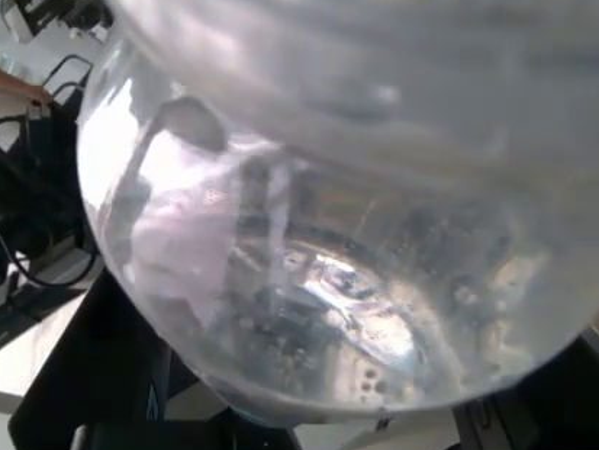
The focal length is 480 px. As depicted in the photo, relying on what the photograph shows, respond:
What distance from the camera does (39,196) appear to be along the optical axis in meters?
0.49

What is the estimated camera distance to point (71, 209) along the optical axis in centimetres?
50.2

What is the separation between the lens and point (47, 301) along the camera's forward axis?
0.53 meters

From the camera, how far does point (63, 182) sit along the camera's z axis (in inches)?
19.40

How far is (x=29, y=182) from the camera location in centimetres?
47.7

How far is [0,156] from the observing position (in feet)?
1.52

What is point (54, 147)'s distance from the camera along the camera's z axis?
482 millimetres
